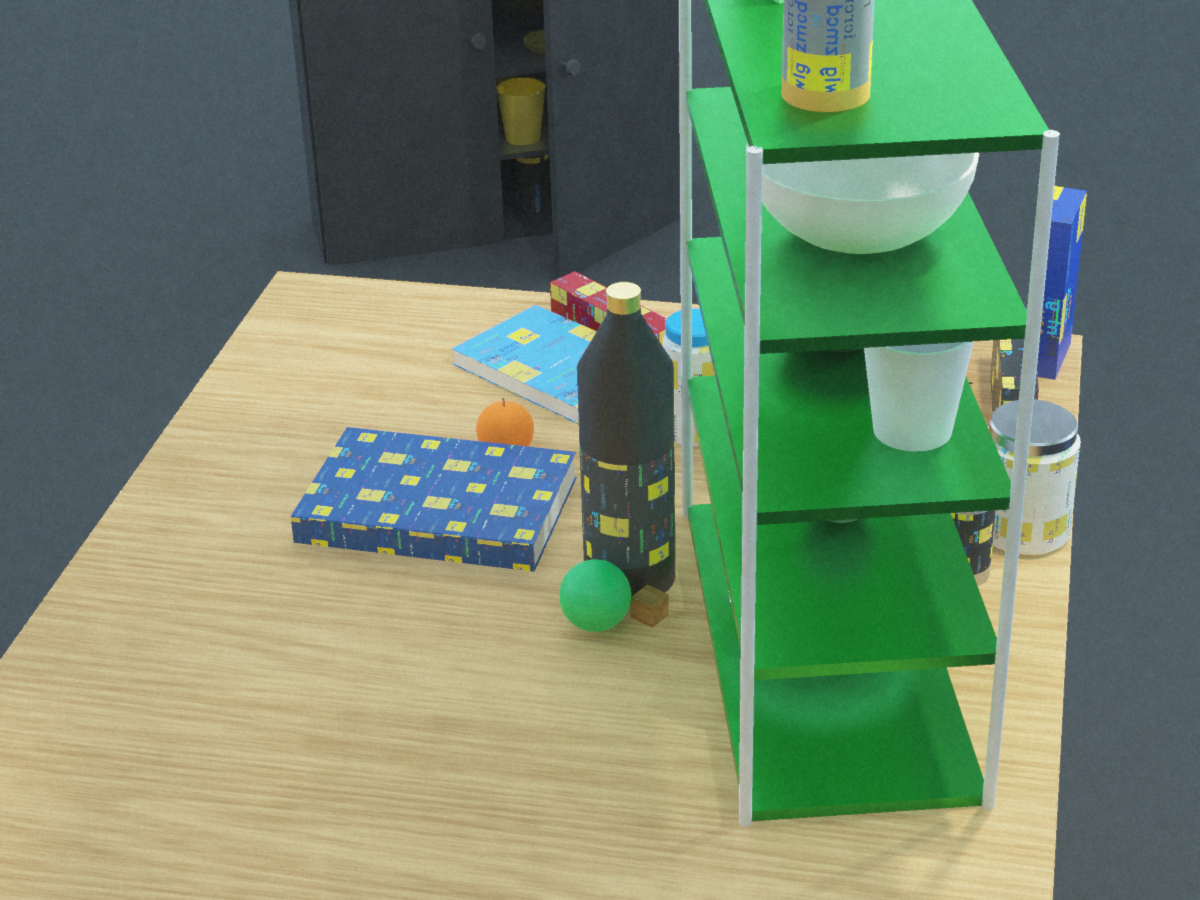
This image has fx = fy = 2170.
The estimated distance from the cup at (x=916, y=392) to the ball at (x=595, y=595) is 0.4 meters.
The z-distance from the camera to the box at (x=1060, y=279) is 2.3 meters.
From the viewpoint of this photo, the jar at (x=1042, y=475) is 2.0 meters away.
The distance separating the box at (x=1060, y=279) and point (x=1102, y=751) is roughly 0.8 meters.
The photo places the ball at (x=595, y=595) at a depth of 2.0 meters.
